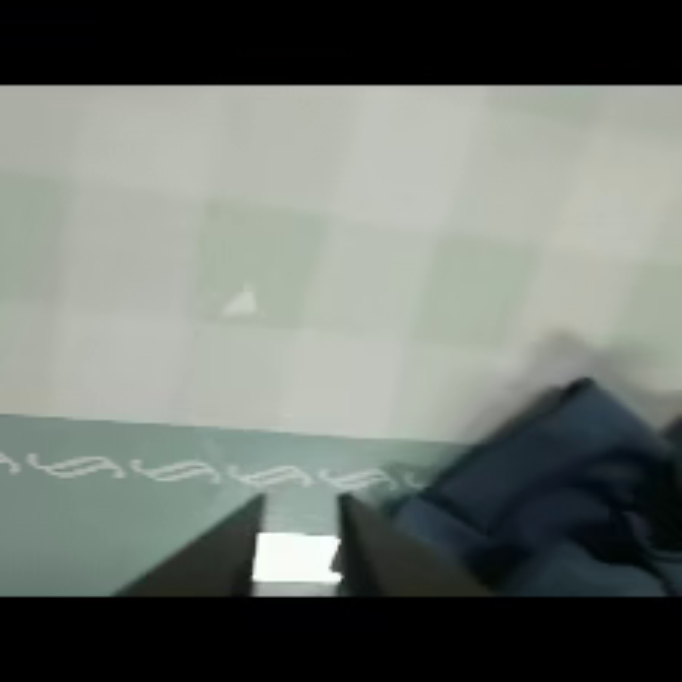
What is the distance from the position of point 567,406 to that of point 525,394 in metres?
0.017

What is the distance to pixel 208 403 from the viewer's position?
263 millimetres

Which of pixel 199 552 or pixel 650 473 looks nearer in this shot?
pixel 199 552

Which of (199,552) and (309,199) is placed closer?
(199,552)

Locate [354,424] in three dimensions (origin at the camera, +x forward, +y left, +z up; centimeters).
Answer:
(28.0, -2.4, -1.8)

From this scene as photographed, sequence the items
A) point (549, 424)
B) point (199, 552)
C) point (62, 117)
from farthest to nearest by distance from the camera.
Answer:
1. point (549, 424)
2. point (62, 117)
3. point (199, 552)

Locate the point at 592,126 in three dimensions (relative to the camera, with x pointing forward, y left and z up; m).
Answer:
(0.246, -0.104, 0.089)

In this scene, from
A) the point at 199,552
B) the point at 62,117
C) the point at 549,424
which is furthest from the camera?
the point at 549,424

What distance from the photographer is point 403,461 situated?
294 mm

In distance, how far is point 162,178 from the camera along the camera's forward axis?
22.3cm

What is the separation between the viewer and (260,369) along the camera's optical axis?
261 millimetres

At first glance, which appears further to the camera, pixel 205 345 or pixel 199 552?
pixel 205 345

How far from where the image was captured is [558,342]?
283 mm

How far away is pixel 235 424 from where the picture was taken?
270 mm

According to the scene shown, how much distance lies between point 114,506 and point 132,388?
0.053 m

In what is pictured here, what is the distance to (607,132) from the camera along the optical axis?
0.248 m

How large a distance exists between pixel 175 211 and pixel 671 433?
0.238 m

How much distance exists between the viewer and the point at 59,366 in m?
0.245

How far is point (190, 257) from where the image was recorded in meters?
0.236

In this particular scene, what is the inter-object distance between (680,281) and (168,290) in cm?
20.3

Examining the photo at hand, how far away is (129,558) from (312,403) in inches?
3.94

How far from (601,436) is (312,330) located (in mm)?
132

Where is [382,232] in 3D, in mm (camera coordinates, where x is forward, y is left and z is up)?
(247, -30, 52)
